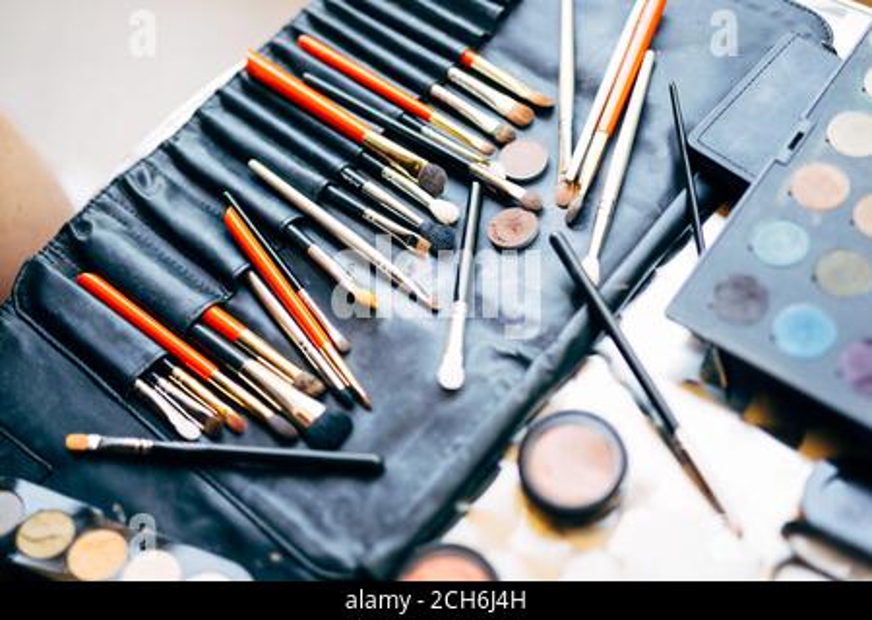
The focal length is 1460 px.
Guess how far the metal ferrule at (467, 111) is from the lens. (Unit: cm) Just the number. 75
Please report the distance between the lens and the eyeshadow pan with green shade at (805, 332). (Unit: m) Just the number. 0.63
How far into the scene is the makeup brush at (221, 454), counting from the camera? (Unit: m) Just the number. 0.65
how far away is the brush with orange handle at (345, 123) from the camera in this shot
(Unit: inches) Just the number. 29
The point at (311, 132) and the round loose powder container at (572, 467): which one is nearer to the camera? round loose powder container at (572, 467)
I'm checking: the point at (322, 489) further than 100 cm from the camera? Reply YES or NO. NO
